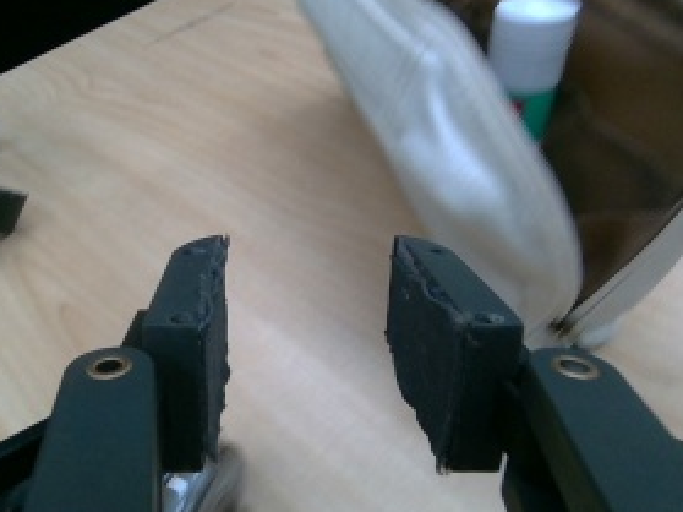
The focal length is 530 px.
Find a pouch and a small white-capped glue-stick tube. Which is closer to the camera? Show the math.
Pouch: at (512, 214), depth: about 14.2 cm
Small white-capped glue-stick tube: at (534, 13), depth: about 17.2 cm
Depths: 14.2 < 17.2
Closer: pouch
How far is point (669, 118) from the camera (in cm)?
16.1
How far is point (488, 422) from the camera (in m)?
0.075
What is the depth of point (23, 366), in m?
0.226
